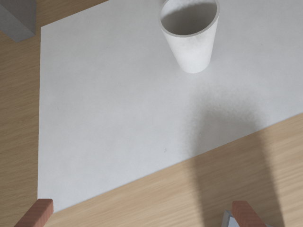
In order to align with the cup seen at column 188, row 23, should the arm translate left or right? Return JSON.
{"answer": "right"}
How far vertically does the cup seen at column 188, row 23 sit from the gripper's forward line, in the gripper's own frame (mm)? Return JSON. Use signs: + is up.
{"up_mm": 144}
Going 90 millimeters along the direction the fingers point: short of the cup seen at column 188, row 23 still? Return JSON.
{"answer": true}
